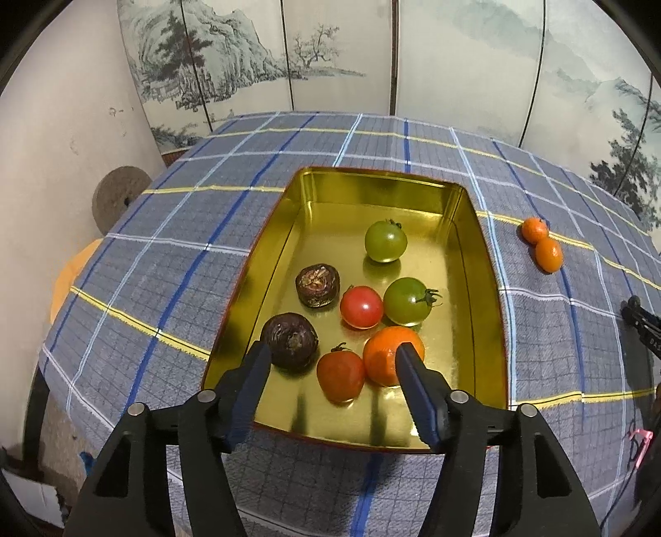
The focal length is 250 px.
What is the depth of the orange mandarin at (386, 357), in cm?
15.8
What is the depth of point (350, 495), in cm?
11.9
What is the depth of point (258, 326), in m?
0.192
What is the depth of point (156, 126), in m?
1.078
